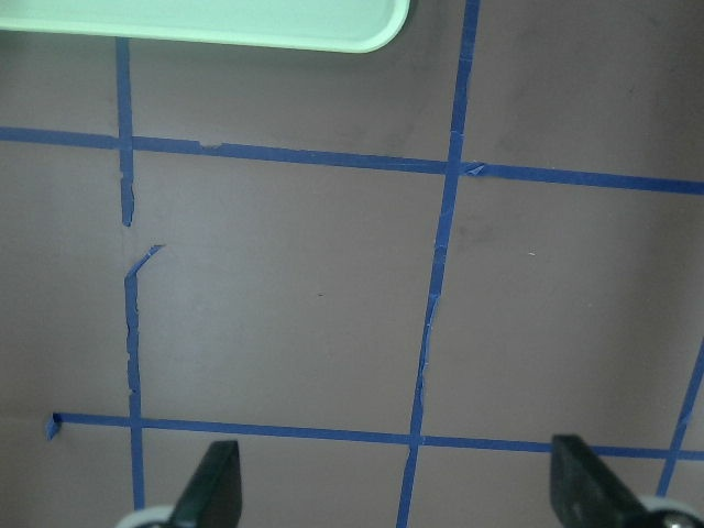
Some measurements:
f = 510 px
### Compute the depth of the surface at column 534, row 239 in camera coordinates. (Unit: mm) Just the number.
401

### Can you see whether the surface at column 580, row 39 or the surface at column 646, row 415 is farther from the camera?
surface at column 646, row 415

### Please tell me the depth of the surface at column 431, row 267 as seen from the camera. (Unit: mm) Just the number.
406

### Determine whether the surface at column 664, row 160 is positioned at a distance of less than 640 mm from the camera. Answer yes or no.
Yes

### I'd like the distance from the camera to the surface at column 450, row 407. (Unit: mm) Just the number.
443

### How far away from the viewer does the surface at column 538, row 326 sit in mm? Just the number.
422

